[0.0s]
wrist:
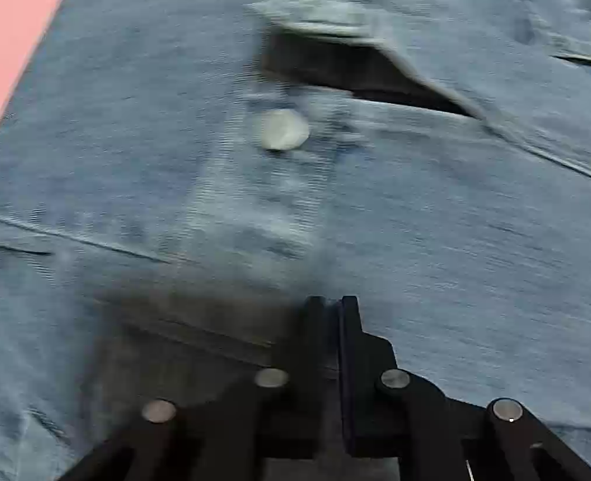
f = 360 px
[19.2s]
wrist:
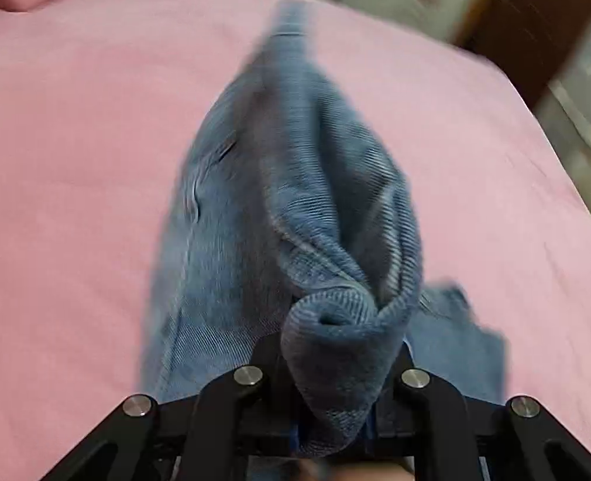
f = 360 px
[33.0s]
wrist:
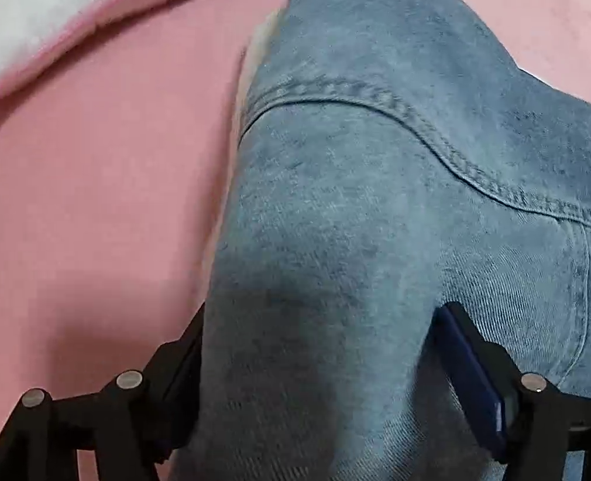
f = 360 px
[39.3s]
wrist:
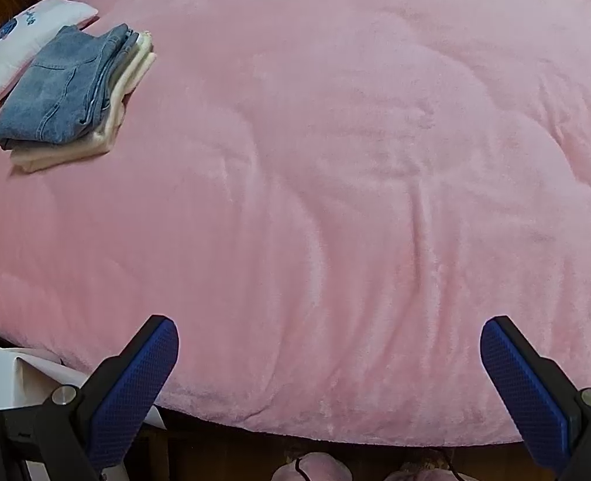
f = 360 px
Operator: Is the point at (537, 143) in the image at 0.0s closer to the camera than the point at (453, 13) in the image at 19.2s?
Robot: yes
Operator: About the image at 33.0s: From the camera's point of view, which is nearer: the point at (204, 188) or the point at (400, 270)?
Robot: the point at (400, 270)
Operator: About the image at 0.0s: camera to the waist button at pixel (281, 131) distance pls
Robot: 13.2 cm
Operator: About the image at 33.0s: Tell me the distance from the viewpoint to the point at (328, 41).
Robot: 11.9 cm
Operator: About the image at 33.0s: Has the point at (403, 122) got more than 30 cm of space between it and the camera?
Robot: no
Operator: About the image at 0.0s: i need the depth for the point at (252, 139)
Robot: 13.3 cm
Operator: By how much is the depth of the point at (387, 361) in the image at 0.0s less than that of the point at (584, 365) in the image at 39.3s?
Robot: 16.7 cm
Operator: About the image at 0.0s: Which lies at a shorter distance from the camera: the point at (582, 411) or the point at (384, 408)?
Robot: the point at (384, 408)
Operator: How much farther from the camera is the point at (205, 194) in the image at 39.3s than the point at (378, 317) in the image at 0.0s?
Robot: 28.5 cm
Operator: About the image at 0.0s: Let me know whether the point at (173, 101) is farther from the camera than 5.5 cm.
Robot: yes
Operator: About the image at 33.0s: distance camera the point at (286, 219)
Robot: 9.5 cm
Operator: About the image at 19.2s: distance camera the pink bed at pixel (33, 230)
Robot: 23.5 cm
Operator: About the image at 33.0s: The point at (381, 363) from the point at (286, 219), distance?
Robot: 4.5 cm
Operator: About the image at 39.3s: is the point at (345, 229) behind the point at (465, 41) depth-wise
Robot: no
